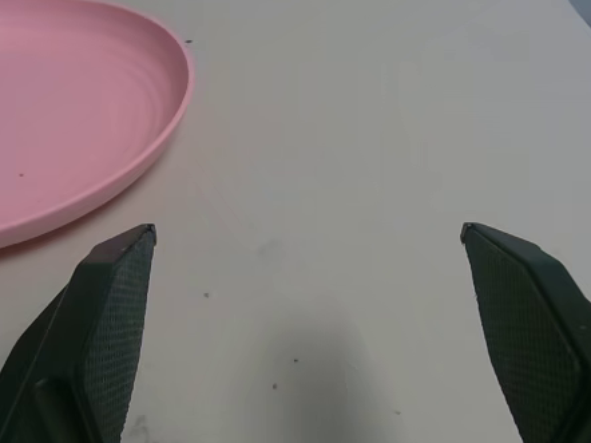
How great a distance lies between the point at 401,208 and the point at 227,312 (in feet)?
0.301

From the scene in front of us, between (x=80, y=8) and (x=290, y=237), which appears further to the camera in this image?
(x=80, y=8)

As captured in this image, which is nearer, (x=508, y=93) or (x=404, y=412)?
(x=404, y=412)

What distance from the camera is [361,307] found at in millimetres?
197

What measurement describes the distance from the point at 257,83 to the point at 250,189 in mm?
85

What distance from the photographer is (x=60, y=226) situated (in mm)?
209

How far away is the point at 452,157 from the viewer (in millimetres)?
262

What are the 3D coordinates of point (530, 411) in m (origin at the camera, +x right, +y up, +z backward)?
(0.041, -0.033, -0.095)

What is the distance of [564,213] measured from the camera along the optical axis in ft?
0.771

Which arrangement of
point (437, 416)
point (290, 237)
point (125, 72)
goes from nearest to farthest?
point (437, 416) < point (290, 237) < point (125, 72)

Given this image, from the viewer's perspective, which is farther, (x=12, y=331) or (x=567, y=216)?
(x=567, y=216)

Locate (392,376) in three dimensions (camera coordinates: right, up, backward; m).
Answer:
(0.032, -0.052, -0.180)

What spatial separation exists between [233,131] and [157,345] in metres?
0.121

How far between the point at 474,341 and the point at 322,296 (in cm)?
5.5

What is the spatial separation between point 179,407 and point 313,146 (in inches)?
5.54

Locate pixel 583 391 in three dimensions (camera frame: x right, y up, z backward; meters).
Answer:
(0.042, -0.025, -0.080)

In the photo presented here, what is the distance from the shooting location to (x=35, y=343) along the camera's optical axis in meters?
0.083

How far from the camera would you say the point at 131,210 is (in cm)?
22.0

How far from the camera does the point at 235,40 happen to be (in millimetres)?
322

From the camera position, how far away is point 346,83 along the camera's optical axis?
298mm

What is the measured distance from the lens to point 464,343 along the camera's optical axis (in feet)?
0.623

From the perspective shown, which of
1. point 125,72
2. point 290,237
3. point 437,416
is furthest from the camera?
point 125,72

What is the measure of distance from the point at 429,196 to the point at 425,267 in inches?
1.64
